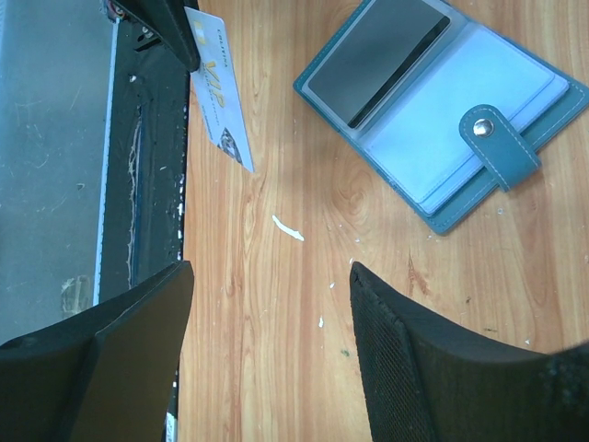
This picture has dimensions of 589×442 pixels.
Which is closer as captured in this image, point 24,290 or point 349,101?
point 349,101

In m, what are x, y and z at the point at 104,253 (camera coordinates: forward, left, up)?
(0.409, 0.200, -0.034)

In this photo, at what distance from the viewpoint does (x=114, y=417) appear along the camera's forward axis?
0.266 feet

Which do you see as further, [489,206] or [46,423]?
[489,206]

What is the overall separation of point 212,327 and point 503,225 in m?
0.224

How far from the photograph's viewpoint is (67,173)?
47.1cm

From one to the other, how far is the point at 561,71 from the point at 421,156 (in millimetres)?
81

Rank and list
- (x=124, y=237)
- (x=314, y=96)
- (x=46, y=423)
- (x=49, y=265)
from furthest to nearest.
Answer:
(x=49, y=265)
(x=124, y=237)
(x=314, y=96)
(x=46, y=423)

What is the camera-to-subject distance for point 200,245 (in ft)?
1.114

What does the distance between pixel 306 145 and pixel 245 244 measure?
0.298ft

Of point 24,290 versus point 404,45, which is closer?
point 404,45

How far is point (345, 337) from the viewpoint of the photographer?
0.258 metres

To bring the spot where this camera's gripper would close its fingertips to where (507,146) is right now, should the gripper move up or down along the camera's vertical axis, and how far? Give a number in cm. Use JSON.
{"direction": "up", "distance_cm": 5.6}

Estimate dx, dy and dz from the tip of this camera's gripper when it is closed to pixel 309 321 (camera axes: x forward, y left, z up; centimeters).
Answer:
(12.5, -2.1, -5.1)

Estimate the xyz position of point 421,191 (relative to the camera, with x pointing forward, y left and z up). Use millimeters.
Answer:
(234, -74, 18)

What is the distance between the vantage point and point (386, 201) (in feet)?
0.837

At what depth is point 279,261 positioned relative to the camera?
11.55 inches

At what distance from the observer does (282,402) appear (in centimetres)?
27.6

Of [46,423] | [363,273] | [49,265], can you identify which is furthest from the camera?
[49,265]

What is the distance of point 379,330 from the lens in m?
0.097

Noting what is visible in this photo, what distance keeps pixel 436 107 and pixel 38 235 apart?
0.491 m

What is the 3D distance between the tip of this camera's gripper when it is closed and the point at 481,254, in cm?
13.6

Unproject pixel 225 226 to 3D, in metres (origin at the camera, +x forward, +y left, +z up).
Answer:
(0.326, 0.057, -0.005)

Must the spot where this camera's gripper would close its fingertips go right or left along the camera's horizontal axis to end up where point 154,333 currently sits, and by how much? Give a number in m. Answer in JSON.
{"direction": "left", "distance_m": 0.027}

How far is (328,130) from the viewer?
0.286 metres

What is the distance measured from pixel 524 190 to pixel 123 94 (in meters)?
0.396

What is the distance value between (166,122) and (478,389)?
0.388m
